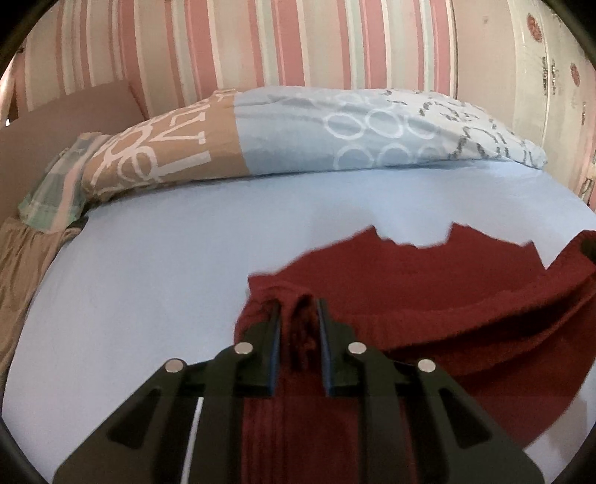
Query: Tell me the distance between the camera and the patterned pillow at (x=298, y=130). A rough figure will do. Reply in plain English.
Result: The scene depth at the patterned pillow at (x=298, y=130) is 18 inches.
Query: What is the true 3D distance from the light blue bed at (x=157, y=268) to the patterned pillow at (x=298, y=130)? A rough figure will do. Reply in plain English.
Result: As the crow flies, the light blue bed at (x=157, y=268) to the patterned pillow at (x=298, y=130) is 15 inches.
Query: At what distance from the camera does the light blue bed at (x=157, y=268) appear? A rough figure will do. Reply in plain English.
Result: The light blue bed at (x=157, y=268) lies at roughly 12 inches from the camera.
